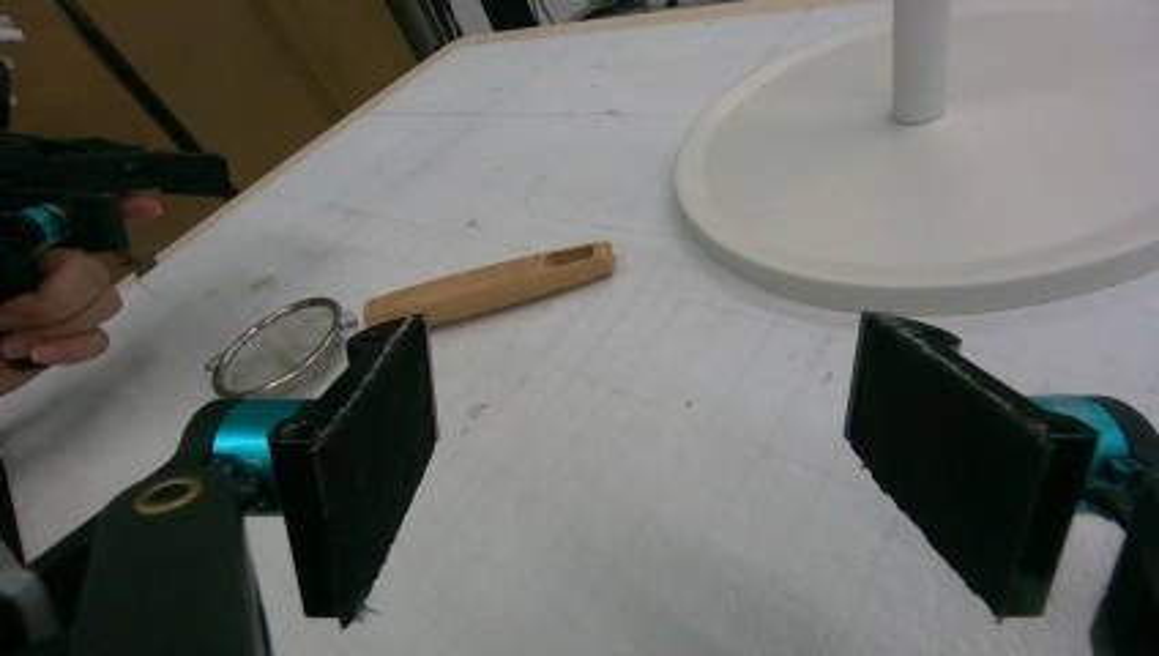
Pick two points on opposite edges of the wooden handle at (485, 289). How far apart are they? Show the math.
Real span ≈ 11.7 cm
Endpoints: (364, 320), (610, 259)
Span in the image = √((610 − 364)² + (320 − 259)²) = 253 px
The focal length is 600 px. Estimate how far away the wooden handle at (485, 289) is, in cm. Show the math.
Distance from the camera = focal length × real span / span in the image = 600 × 11.7 / 253 = 27.7 cm
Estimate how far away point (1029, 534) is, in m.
0.065
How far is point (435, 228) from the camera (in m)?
0.356
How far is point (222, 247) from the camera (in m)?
0.468
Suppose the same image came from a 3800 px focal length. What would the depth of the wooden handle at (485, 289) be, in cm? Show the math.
Distance from the camera = focal length × real span / span in the image = 3800 × 11.7 / 253 = 175.7 cm
